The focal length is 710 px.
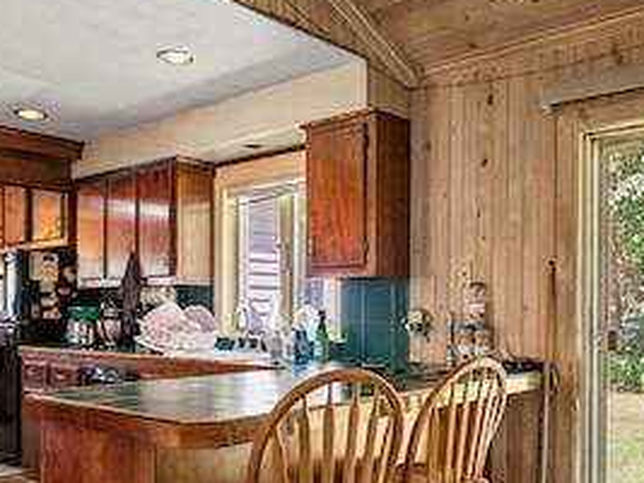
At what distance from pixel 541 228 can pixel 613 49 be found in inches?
30.3

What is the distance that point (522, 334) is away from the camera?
3136 mm

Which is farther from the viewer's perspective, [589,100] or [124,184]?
[124,184]

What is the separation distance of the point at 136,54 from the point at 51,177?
2.15m

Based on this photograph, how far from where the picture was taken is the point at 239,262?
186 inches

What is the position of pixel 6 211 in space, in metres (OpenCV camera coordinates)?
(-2.52, -0.21, 5.77)

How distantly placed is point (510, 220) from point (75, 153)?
344 cm

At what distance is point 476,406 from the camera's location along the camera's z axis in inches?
88.0

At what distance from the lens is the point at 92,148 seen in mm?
5295

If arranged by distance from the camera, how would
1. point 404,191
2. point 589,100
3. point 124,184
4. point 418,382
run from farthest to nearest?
point 124,184, point 404,191, point 589,100, point 418,382

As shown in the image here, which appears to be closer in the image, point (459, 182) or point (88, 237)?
point (459, 182)

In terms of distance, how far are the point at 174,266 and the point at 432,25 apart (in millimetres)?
2214

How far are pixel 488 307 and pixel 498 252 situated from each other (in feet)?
0.85

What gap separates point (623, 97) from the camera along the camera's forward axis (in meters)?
2.95

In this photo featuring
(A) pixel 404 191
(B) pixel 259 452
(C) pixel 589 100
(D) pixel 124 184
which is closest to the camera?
(B) pixel 259 452

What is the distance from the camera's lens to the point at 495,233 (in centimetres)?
327

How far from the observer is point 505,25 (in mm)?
3165

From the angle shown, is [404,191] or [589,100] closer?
[589,100]

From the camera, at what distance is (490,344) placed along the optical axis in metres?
3.21

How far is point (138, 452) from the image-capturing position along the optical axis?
1.80 meters

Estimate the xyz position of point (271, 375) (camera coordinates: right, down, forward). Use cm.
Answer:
(-20, 55, 281)

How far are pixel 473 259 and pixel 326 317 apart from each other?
0.98m

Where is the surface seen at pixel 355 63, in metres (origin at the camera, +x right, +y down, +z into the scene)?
(0.17, -0.83, 3.55)
